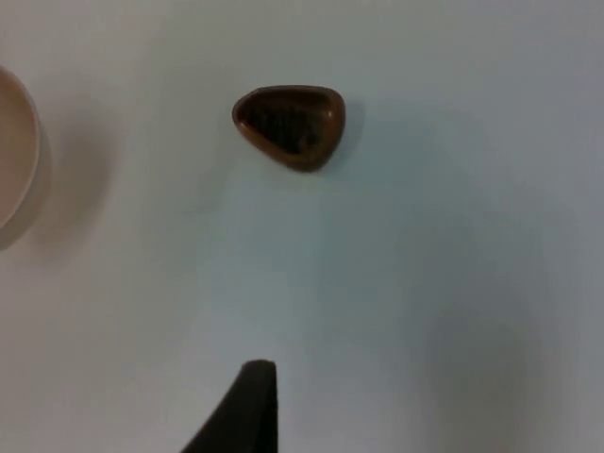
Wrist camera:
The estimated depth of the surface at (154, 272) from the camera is 17.9 inches.
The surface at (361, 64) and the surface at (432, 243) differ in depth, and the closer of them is the surface at (432, 243).
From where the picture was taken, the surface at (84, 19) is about 22.4 inches away.
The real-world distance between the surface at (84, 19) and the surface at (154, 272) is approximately 11.2 inches.
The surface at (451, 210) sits 17.4 inches from the camera.
